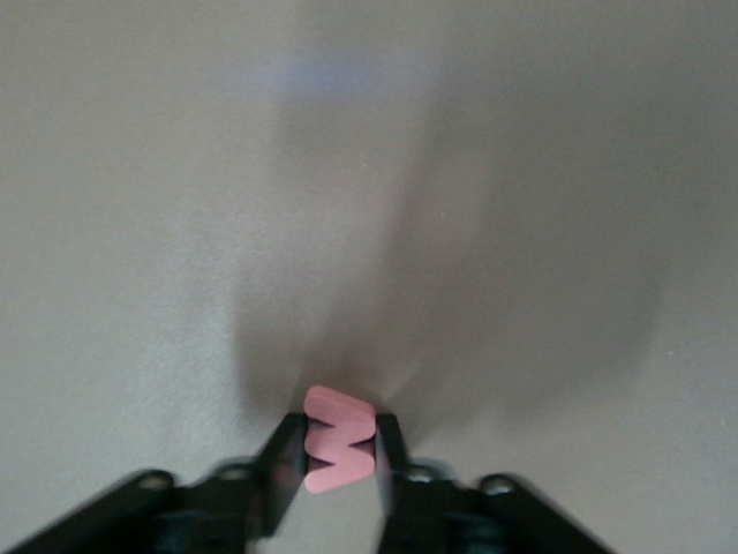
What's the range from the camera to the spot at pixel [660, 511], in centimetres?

16.0

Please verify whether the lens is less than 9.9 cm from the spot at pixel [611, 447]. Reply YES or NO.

NO

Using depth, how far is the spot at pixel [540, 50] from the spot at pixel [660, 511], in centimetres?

16.4

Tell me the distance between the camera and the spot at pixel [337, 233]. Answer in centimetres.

14.3

